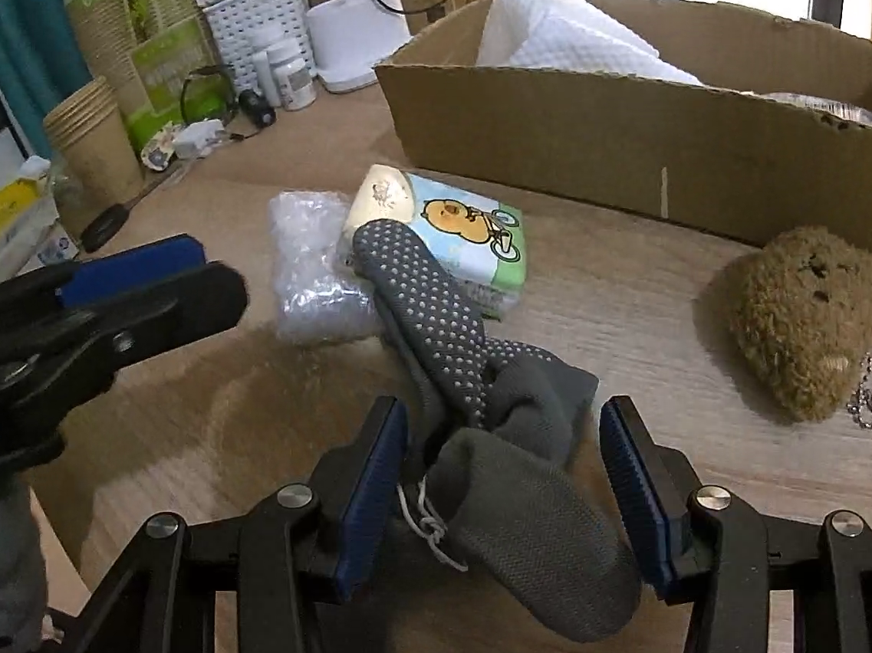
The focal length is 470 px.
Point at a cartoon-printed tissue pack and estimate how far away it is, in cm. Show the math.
Position in the image: (449, 234)
Endpoints: (358, 190), (526, 274)
Apparent span = √((526 - 358)² + (274 - 190)²) = 188 px
True span ≈ 6.5 cm
Distance = focal length × true span / apparent span = 470 × 6.5 / 188 = 16.2 cm
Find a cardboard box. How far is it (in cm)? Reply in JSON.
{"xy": [663, 149], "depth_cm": 16.5}
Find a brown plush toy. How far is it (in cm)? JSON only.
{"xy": [807, 309], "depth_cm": 11.7}
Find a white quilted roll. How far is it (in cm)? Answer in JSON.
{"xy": [563, 41], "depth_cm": 17.4}
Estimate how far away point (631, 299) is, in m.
0.170
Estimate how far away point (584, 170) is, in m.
0.197
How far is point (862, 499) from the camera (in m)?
0.099
